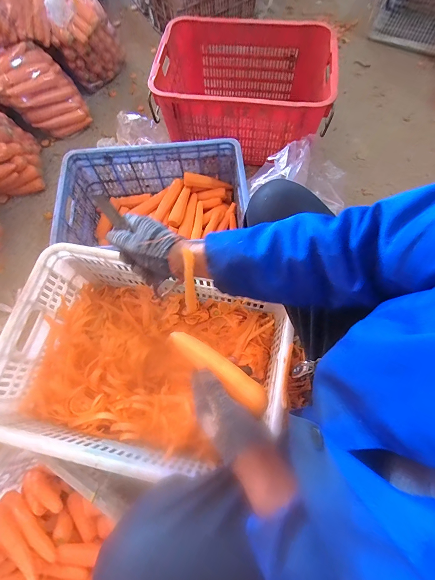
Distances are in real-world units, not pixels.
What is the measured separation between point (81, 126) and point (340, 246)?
1376 millimetres

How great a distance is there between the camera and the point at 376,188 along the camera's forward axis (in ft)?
3.65

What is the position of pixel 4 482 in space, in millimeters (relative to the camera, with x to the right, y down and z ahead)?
(-457, 414, 619)

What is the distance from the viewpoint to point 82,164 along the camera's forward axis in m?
0.90

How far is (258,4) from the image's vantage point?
66.82 inches

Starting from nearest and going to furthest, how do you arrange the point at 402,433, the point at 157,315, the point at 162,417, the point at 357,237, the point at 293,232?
1. the point at 402,433
2. the point at 357,237
3. the point at 293,232
4. the point at 162,417
5. the point at 157,315

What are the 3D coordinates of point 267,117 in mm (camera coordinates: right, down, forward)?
(166, -573, 943)

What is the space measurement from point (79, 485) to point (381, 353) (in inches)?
23.81

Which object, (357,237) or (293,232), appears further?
(293,232)

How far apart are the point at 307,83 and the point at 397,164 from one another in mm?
494

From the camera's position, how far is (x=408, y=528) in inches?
6.94

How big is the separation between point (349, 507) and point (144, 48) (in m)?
2.15

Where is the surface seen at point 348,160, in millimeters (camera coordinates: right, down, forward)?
(552, -545, 1194)

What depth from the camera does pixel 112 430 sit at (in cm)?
65.9

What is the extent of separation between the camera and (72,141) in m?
1.30

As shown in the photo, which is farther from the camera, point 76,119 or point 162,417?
point 76,119

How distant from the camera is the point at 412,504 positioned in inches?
7.11

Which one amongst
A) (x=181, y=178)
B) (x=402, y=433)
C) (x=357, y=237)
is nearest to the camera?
(x=402, y=433)

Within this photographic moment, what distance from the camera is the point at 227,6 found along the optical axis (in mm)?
1555

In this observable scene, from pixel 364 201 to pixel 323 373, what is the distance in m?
1.03

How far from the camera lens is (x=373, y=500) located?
7.85 inches

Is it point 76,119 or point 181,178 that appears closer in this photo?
point 181,178

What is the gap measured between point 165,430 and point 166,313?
0.952ft
